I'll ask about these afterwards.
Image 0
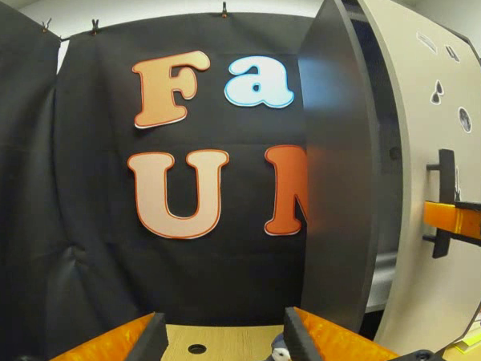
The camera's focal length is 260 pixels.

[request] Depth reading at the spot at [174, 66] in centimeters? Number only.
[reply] 78.8
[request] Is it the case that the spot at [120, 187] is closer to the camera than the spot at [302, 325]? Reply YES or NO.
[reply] NO.
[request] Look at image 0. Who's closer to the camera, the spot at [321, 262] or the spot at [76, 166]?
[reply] spot at [321, 262]
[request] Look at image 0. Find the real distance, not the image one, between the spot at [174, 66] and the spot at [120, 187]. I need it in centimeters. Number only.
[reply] 50.3
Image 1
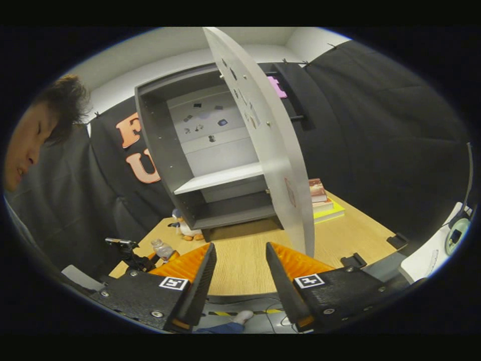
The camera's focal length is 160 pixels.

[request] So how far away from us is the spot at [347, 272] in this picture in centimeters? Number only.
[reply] 6.6
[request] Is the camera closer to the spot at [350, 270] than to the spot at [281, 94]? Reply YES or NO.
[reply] YES.
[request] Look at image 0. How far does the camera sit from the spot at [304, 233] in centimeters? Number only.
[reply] 73.6
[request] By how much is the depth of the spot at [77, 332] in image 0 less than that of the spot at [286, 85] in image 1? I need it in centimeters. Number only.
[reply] 44.0
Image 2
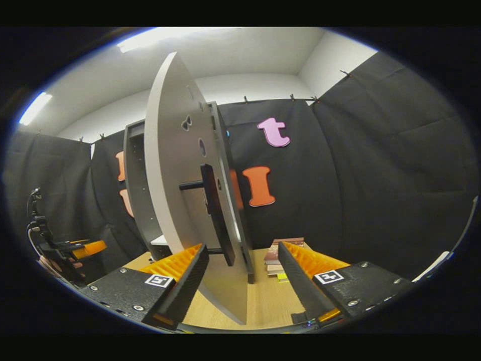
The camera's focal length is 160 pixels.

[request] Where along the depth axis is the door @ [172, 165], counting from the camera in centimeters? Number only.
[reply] 17.8
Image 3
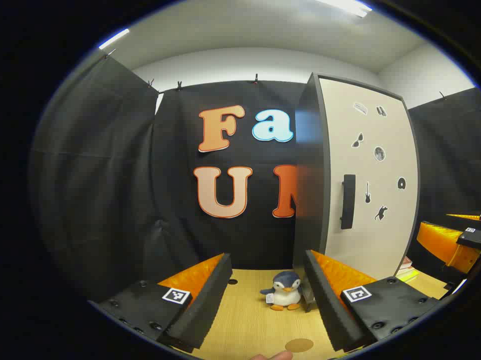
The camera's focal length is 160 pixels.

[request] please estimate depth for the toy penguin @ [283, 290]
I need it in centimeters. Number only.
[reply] 41.5
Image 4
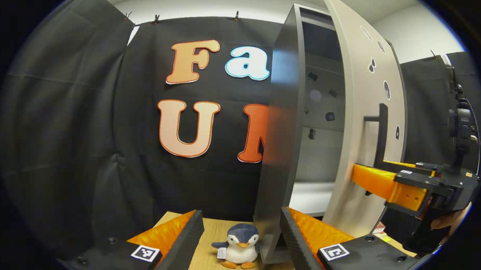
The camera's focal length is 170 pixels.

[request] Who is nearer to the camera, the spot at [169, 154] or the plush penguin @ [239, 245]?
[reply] plush penguin @ [239, 245]
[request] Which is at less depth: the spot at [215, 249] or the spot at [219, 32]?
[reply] spot at [215, 249]
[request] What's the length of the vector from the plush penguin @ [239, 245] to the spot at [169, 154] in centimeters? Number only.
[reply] 55.9
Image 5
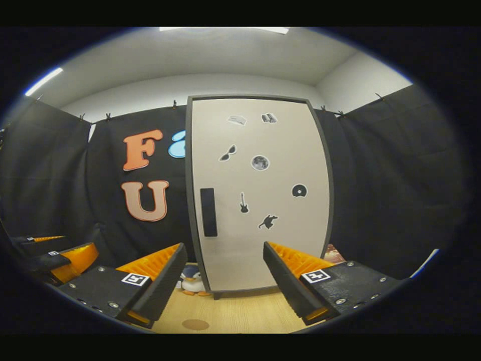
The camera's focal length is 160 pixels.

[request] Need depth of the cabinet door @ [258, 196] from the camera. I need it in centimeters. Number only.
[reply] 39.8
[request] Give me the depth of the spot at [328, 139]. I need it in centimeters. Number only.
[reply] 116.9
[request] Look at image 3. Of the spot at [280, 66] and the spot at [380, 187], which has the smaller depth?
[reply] spot at [380, 187]
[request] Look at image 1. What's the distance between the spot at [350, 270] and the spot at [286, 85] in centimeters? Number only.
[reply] 133.8
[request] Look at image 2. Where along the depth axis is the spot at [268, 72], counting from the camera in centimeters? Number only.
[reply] 189.2
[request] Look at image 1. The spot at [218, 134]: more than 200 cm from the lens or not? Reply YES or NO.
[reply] NO.
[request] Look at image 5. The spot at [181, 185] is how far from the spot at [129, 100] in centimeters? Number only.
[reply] 158.5
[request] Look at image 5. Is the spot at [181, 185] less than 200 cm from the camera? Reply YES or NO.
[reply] YES.
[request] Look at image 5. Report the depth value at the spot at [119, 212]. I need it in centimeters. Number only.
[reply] 84.2
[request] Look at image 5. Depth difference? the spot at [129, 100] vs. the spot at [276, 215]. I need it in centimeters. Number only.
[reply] 98.3
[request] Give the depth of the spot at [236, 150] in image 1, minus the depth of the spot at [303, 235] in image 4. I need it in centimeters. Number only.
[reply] 80.8
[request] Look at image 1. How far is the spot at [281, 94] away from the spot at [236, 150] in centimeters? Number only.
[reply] 66.2
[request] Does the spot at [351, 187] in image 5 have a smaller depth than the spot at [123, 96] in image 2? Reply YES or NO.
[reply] YES.
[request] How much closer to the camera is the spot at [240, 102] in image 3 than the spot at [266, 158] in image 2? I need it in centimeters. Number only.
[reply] 29.9
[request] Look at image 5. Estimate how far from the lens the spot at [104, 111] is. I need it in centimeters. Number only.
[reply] 128.3
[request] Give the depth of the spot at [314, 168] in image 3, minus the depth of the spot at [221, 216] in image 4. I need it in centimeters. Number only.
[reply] -34.5
